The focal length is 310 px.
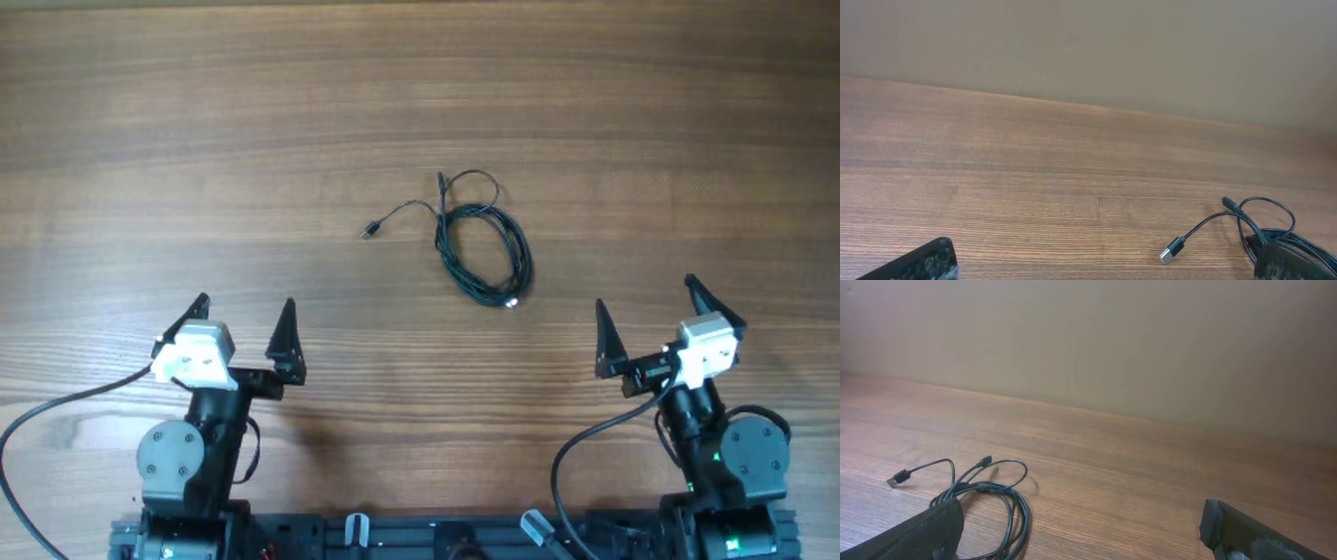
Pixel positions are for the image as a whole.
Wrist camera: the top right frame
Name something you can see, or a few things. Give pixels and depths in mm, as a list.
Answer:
- plain beige wall (1110, 39): 583 mm

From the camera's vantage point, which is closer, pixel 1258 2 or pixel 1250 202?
pixel 1250 202

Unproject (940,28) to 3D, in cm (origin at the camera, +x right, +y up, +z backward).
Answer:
(-25.4, 19.2, -55.9)

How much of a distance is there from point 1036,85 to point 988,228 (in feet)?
1.170

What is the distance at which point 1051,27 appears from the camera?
568mm

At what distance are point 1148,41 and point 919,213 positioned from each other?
467mm

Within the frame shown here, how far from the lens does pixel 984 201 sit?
0.354 metres

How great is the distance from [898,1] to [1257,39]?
0.649m

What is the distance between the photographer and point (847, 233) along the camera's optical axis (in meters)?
0.295

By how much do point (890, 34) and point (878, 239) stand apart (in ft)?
1.337

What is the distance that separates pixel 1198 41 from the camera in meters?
0.594

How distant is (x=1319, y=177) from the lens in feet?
1.681

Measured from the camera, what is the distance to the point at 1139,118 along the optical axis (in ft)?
2.016

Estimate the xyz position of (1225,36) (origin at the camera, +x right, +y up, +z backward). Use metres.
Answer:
(0.267, 0.201, -0.590)

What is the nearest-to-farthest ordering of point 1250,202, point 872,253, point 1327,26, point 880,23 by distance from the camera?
1. point 872,253
2. point 1250,202
3. point 880,23
4. point 1327,26

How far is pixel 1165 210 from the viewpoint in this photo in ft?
1.255

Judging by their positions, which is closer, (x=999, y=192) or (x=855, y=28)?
(x=999, y=192)

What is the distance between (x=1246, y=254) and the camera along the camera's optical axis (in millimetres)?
336
